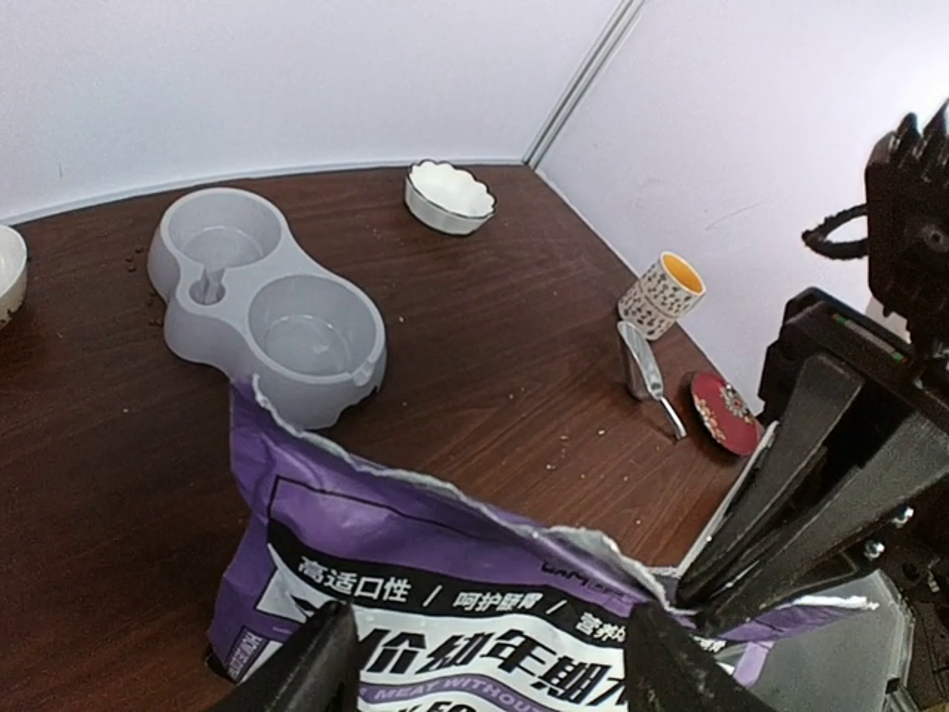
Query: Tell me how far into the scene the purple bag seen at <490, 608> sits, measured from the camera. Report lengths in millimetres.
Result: 153 mm.
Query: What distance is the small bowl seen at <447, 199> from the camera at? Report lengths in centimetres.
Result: 70.9 cm.
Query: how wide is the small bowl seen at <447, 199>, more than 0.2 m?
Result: Nope.
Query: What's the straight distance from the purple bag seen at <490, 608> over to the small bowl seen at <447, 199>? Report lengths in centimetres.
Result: 65.1 cm.
